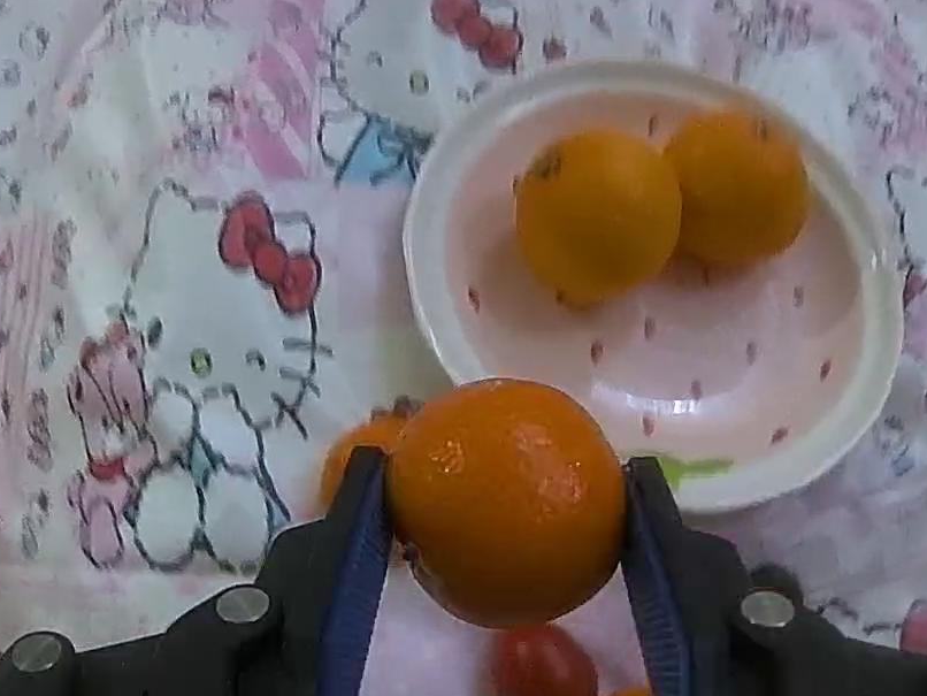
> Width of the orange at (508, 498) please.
3.5cm
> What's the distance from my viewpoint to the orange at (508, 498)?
10.1cm
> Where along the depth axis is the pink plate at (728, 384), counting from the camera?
26.2cm
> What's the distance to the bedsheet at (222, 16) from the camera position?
29.4cm
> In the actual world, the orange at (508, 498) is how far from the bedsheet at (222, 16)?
28.2cm
